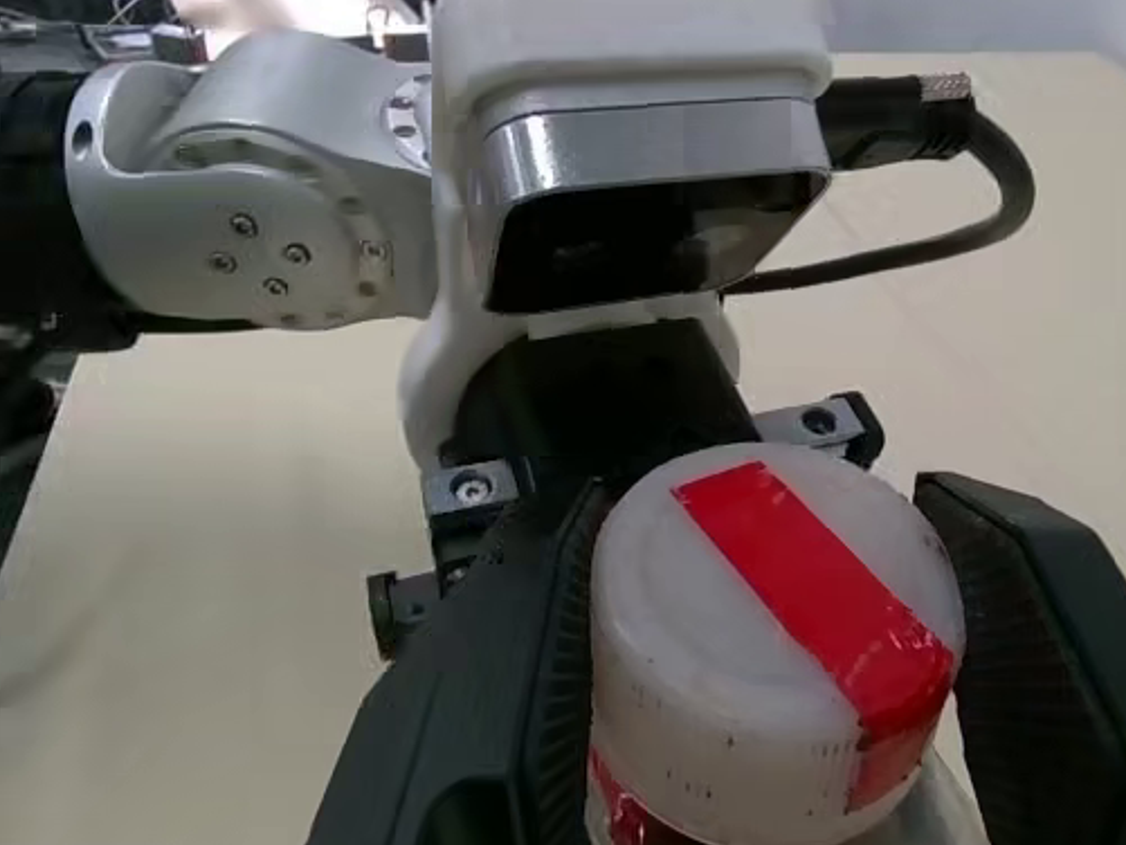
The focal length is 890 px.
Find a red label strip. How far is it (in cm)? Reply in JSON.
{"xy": [886, 661], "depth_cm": 7.8}
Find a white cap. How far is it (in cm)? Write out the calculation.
Pixel: (756, 565)
Edges: (594, 649), (960, 649)
Apparent size = 960 − 594 = 366 px
Actual size ≈ 3.4 cm
Depth = focal length × actual size ÷ apparent size = 890 × 3.4 ÷ 366 = 8.3 cm
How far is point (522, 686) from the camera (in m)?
0.06
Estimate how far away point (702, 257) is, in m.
0.12
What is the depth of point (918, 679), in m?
0.08
